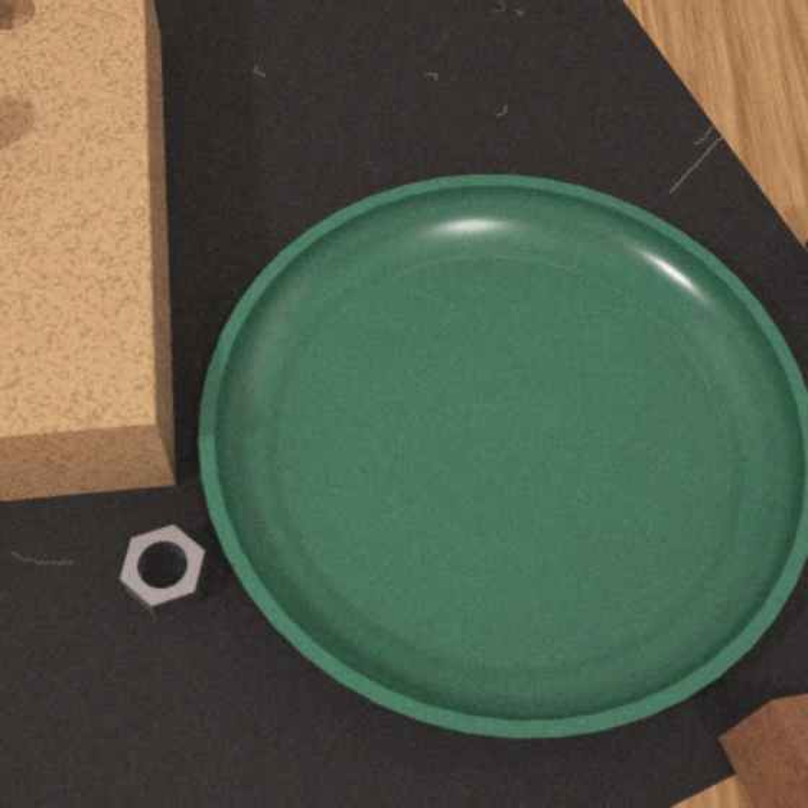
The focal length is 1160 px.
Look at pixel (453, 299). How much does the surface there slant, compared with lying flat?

0 deg

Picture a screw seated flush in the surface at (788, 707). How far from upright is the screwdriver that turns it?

51 deg

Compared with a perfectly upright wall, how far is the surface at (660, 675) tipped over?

49 deg

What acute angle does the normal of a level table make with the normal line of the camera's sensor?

27 deg

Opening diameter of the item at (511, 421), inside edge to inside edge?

16 centimetres

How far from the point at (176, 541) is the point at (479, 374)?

10 centimetres

